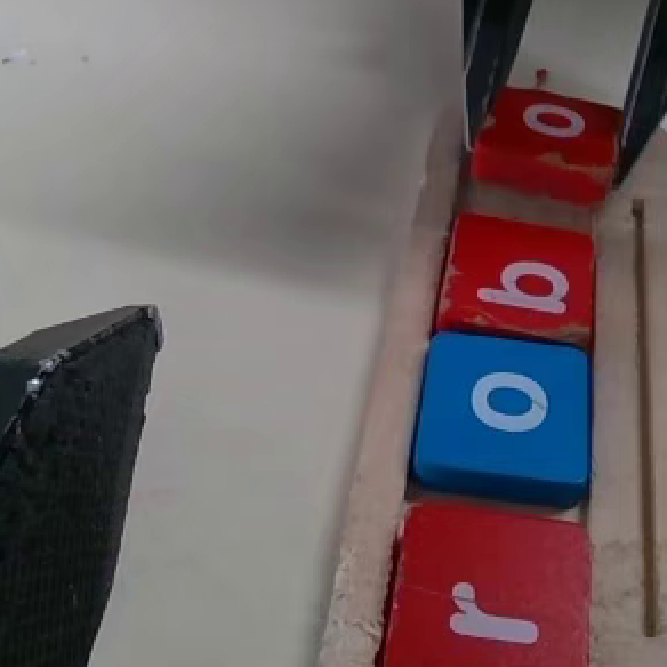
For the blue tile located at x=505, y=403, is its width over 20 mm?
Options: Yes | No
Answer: Yes
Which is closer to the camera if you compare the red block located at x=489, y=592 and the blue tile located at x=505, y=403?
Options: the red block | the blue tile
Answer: the red block
